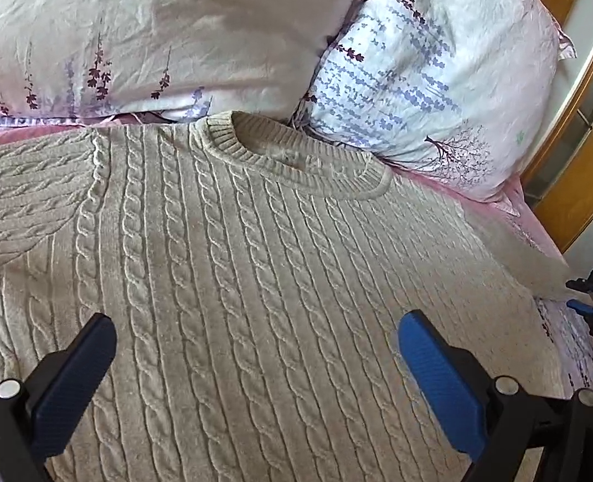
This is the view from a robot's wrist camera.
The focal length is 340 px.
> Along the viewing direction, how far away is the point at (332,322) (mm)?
223 millimeters
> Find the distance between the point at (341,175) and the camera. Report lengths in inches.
14.4 inches
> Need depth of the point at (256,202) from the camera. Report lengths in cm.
27.6 centimeters
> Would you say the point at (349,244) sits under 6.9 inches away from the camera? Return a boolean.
false
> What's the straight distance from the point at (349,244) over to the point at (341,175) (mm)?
108 millimeters
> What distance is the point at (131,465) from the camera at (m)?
0.116 meters
